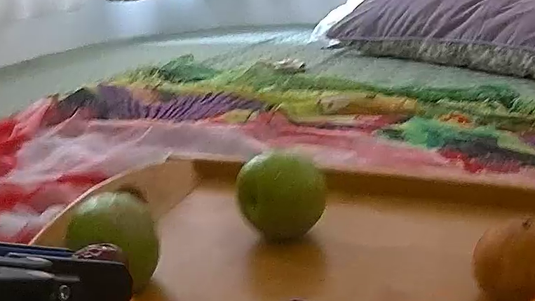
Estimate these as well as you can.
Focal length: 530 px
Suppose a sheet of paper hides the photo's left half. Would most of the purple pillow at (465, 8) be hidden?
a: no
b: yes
a
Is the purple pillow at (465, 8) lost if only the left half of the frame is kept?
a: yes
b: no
a
